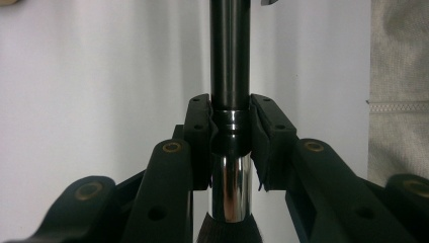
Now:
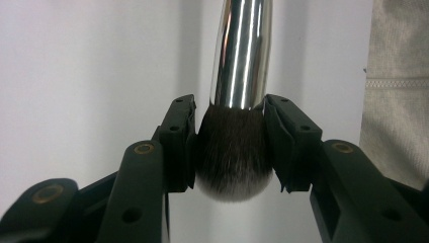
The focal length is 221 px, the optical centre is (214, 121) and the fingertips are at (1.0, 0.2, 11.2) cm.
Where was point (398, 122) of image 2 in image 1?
[408, 148]
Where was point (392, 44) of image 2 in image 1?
[396, 67]
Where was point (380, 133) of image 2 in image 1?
[391, 158]
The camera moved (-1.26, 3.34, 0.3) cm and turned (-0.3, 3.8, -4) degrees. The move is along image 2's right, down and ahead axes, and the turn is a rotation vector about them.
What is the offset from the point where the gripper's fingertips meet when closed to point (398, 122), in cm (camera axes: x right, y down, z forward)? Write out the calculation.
Match in image 1: (408, 148)
Lens distortion: small
Corrected for the turn = (408, 148) rotated by (0.3, -3.8, 4) degrees = (381, 158)
Shift in y = 158 - 122 = 36 px
Pixels from centre = 158 - 121 = 37 px
Depth = (focal length * move down - pixels from centre * move ahead) / shift = (221 * 3.34 - 37 * 0.3) / 36 = (738.14 - 11.1) / 36 = 727.04 / 36 = 20.2 cm
Right of the camera: about 17.0 cm
Down from the camera: about 0.0 cm
Offset = (right, down, depth) - fingertips = (17.0, 0.0, 20.2) - (1.0, 0.2, 11.2) = (16.0, -0.2, 9.0) cm
Between the fingers? no
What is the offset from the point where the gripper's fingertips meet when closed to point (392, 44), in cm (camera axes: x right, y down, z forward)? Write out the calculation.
Match in image 1: (396, 67)
Lens distortion: small
Corrected for the turn = (396, 67) rotated by (0.3, -3.8, 4) degrees = (376, 80)
Shift in y = 80 - 44 = 36 px
Pixels from centre = 80 - 121 = -41 px
Depth = (focal length * move down - pixels from centre * move ahead) / shift = (221 * 3.34 - (-41) * 0.3) / 36 = (738.14 - (-12.3)) / 36 = 750.44 / 36 = 20.8 cm
Right of the camera: about 16.9 cm
Down from the camera: about -7.4 cm
Offset = (right, down, depth) - fingertips = (16.9, -7.4, 20.8) - (1.0, 0.2, 11.2) = (15.9, -7.6, 9.6) cm
Between the fingers? no
